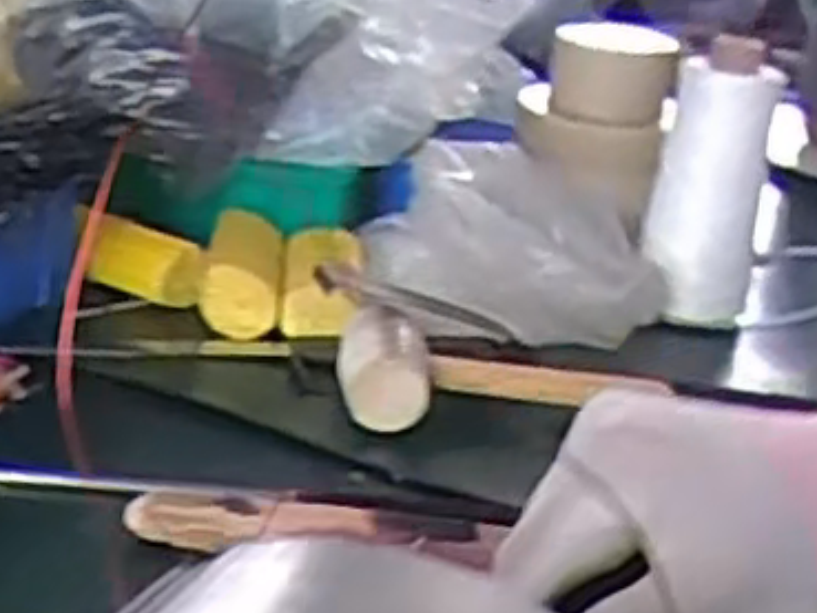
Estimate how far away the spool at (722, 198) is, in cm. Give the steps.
Opposite edges: (733, 35), (683, 325)
Physical span ≈ 17.7 cm
Span in the image = √((733 − 683)² + (325 − 35)²) = 294 px
Focal length ≈ 1430 px
Distance from the camera = focal length × physical span ÷ span in the image = 1430 × 17.7 ÷ 294 = 86.1 cm
